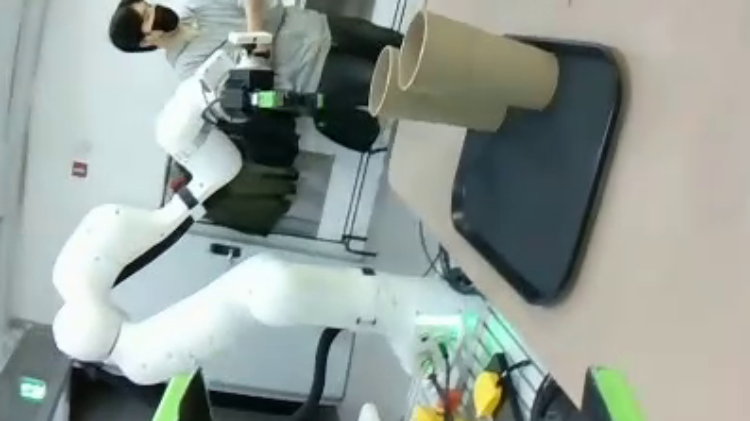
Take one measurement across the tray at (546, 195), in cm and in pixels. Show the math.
Physical span ≈ 26.1 cm
Edges: (502, 276), (567, 42)
Span in the image = √((567 − 502)² + (276 − 42)²) = 243 px
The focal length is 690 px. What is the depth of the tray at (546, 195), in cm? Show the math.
Distance from the camera = focal length × physical span / span in the image = 690 × 26.1 / 243 = 74.1 cm
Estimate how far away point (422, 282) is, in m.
1.202
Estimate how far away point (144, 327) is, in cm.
108.1
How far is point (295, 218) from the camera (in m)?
4.847
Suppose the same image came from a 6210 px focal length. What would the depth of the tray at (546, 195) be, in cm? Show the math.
Distance from the camera = focal length × physical span / span in the image = 6210 × 26.1 / 243 = 667.0 cm
